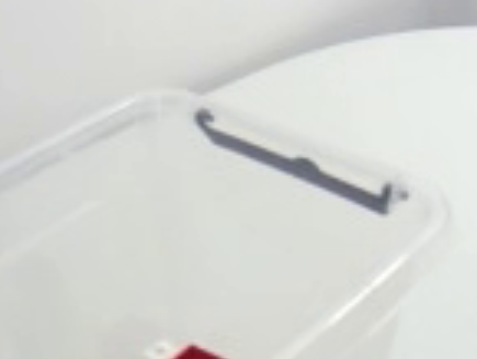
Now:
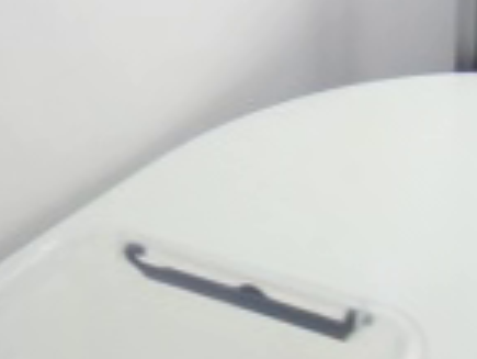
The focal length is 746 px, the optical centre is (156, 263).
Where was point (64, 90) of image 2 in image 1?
out of view
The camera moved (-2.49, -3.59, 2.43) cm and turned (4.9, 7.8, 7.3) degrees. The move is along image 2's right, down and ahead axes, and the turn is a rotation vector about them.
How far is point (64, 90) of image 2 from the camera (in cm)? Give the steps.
Same point in image 1: out of view, so can't triangulate
Depth by eye ≈ 70.2 cm
